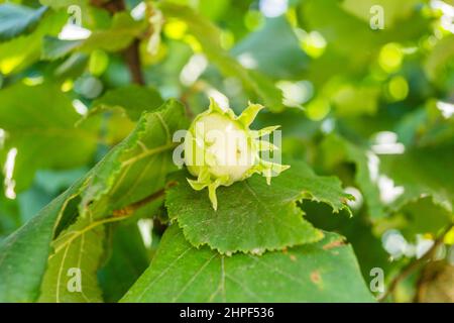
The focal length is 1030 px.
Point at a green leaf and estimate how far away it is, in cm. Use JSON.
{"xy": [251, 274], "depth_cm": 26.2}
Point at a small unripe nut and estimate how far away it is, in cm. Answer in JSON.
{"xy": [226, 148], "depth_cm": 27.8}
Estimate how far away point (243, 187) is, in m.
0.290
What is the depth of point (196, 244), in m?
0.271
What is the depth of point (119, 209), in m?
0.316
